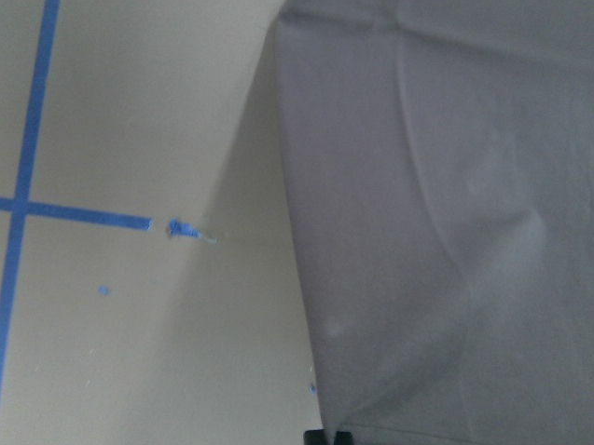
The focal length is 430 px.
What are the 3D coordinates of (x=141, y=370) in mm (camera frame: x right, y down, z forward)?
(-121, 115, 336)

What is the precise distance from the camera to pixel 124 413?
0.335 m

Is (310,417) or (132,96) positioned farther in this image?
(310,417)

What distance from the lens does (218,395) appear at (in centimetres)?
34.7

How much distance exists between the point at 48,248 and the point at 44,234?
11 mm

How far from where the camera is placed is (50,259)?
1.052ft

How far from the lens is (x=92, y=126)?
1.061 ft

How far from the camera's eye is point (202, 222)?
13.39 inches

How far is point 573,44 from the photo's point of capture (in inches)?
13.77

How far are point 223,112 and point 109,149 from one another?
0.090 metres

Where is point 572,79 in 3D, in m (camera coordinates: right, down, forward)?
(0.222, -0.115, 0.348)

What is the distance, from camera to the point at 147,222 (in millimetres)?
332

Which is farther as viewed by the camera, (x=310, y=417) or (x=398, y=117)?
(x=310, y=417)

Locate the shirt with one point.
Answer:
[447,233]

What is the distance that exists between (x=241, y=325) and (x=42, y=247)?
16.0 centimetres

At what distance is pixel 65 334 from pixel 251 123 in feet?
0.703

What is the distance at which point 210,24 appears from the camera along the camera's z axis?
33.8 cm

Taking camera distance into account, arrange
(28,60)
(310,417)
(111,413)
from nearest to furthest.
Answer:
1. (28,60)
2. (111,413)
3. (310,417)
